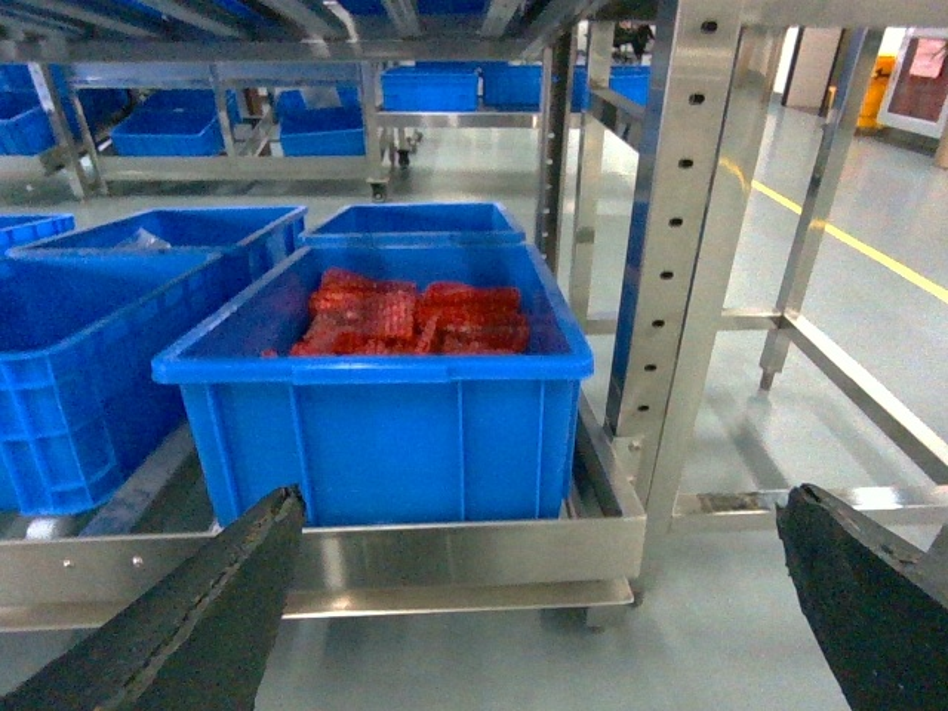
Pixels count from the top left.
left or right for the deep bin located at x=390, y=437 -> Left.
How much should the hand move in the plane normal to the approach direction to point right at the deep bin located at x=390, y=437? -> 3.6 inches left, 8.9 inches down.
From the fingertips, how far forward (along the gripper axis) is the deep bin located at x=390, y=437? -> About 12.5 inches.
